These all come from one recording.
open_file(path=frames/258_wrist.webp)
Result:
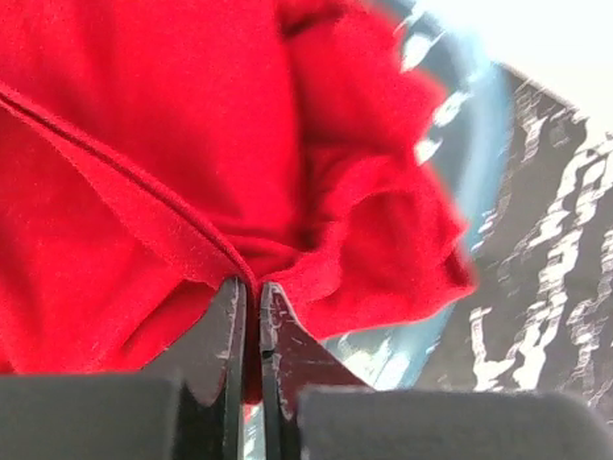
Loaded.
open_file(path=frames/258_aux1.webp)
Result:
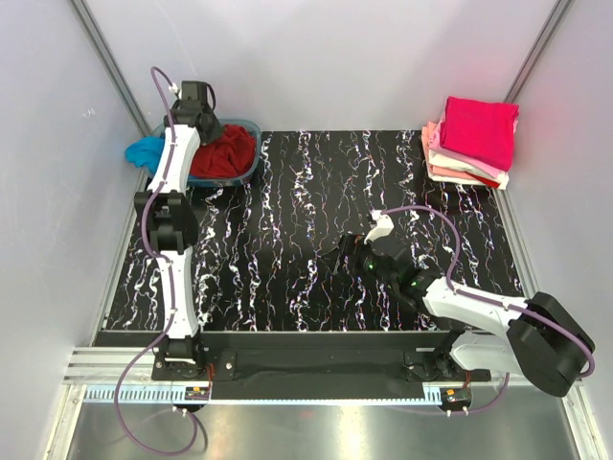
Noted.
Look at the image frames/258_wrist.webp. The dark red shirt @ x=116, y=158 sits 6 inches from the camera.
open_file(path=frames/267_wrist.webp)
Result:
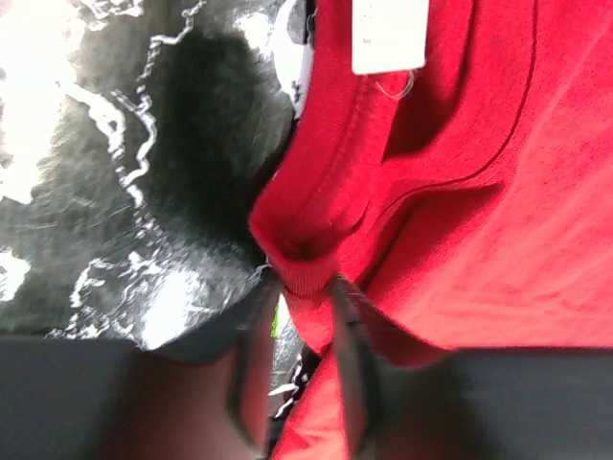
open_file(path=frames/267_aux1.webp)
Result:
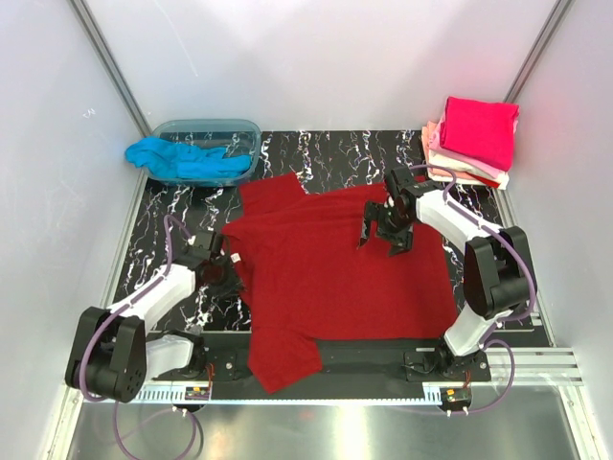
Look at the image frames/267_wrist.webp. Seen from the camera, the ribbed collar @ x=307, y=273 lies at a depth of 5 inches.
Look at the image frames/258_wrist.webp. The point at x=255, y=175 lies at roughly 7 inches from the camera.
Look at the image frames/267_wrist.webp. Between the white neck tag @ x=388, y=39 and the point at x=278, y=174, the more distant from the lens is the point at x=278, y=174.
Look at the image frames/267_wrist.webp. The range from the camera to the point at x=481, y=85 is 5 inches.
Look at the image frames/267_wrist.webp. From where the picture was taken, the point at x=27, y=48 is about 3 inches away.
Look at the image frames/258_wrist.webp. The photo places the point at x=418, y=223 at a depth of 8 inches.
